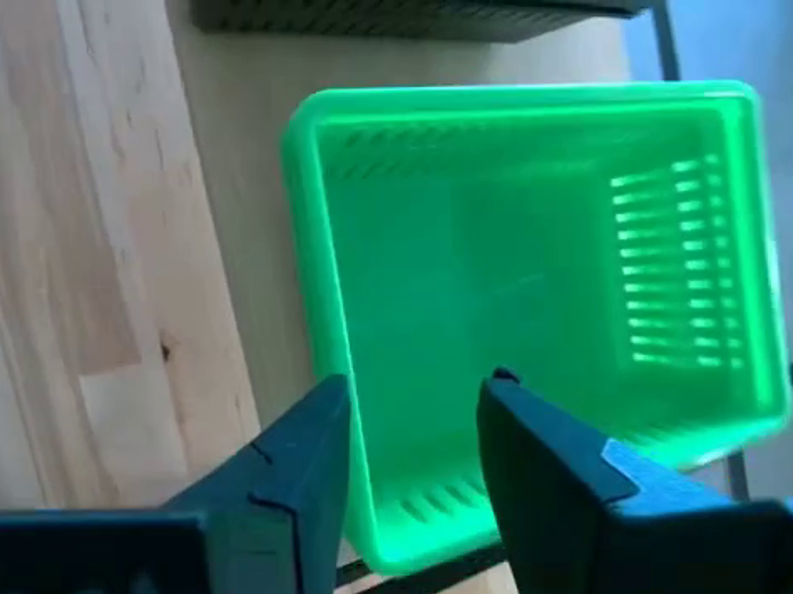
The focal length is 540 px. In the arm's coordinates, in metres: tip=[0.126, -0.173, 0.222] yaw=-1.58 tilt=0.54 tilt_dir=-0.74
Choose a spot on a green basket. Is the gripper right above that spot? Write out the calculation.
Green basket: at (541, 286)
Where the gripper would land: (238, 345)
Offset right in the image ≈ 0.218 m
Offset up in the image ≈ 0.040 m
Image right, in the arm's axes = (cos(yaw), sin(yaw)) = (cos(-1.58), sin(-1.58)) = (-0.009, -1.000)
Image up, in the arm's axes = (-sin(yaw), cos(yaw)) = (1.000, -0.009)
Move = offset right · image right + offset up · image up = 0.218 · (-0.009, -1.000) + 0.040 · (1.000, -0.009) = (0.038, -0.218) m
New position = tip + move = (0.126, -0.173) + (0.038, -0.218) = (0.164, -0.391) m
Length of the move = √(0.038² + (-0.218)²) = 0.221 m
Lined up (within 0.02 m)? 0.221 ≥ 0.02, so no
